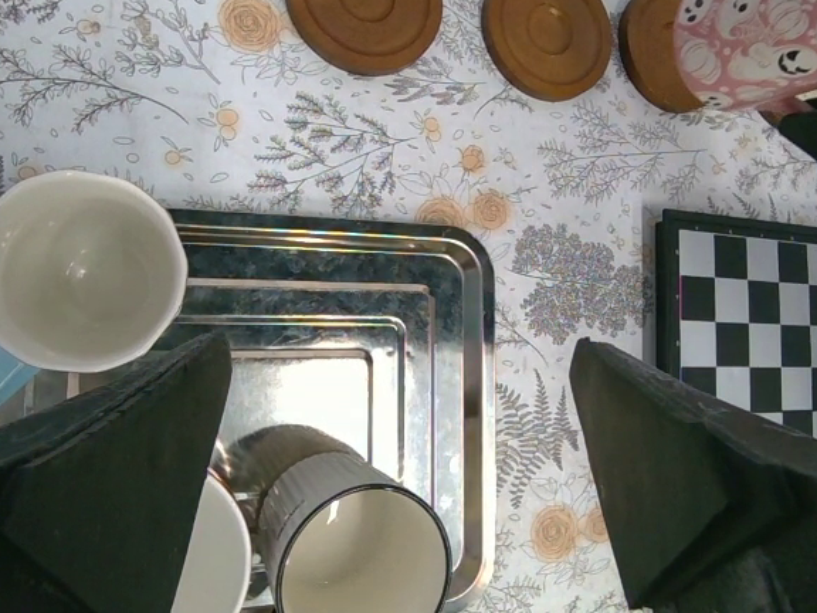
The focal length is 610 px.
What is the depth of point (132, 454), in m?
0.10
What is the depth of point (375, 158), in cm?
41.5
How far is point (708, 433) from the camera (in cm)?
8.6
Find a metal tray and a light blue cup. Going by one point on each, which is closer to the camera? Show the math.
Metal tray: at (351, 304), depth ~ 39.9 cm
Light blue cup: at (74, 254), depth ~ 33.1 cm
Depths: 33.1 < 39.9
Answer: light blue cup
